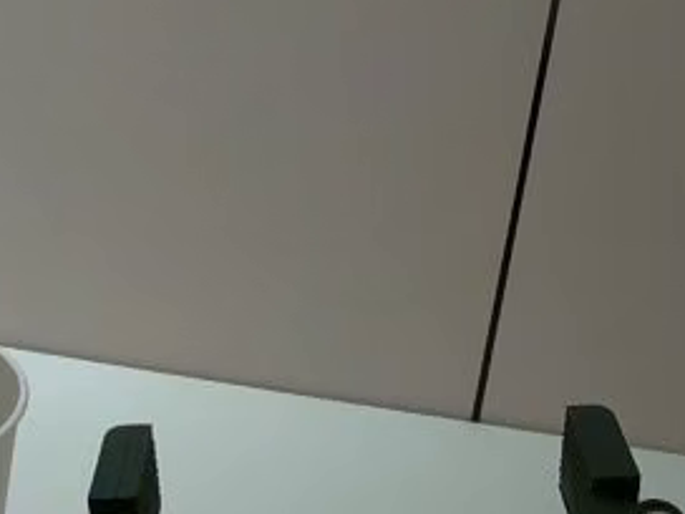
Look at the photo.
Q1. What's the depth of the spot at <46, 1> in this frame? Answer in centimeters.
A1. The spot at <46, 1> sits about 47.9 cm away.

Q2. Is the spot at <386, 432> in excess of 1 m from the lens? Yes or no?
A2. no

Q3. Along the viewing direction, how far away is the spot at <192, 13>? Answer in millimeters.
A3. It's about 475 mm away.

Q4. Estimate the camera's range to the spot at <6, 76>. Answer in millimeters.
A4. Roughly 497 mm from the viewpoint.

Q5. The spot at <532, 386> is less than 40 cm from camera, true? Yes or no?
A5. no

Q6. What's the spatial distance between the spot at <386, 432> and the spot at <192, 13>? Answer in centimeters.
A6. The distance is about 23.7 cm.

